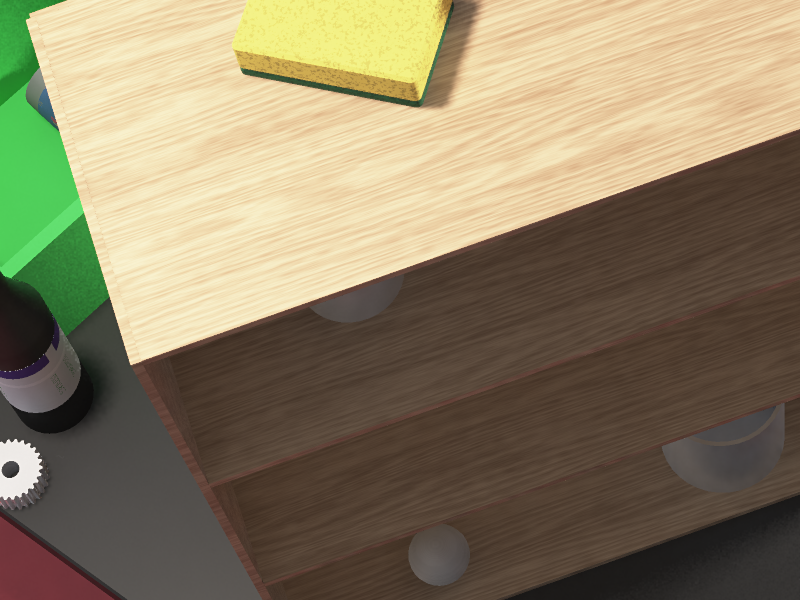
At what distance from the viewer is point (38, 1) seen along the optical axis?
1972mm

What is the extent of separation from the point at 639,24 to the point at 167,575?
65.3 cm

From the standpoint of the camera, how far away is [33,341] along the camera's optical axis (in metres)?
1.778

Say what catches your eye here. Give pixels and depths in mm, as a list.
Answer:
- gear (26, 476): 1866 mm

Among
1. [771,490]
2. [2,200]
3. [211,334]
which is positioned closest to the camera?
[211,334]

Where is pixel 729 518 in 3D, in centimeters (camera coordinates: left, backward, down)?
(-23.0, -180.1, 15.2)

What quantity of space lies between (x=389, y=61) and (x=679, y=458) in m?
0.533

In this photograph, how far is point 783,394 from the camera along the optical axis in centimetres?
164.3

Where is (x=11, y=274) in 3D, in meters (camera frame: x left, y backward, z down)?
(0.275, -1.825, -0.018)

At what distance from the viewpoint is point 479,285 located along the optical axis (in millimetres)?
1510

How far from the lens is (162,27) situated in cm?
140.7

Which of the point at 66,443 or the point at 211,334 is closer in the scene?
the point at 211,334

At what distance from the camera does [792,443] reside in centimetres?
181.5

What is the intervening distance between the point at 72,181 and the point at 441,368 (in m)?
0.583

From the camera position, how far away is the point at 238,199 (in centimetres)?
135.5

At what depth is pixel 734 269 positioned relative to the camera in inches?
58.76

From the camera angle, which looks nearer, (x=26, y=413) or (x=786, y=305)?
(x=786, y=305)

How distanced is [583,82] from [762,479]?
0.533m
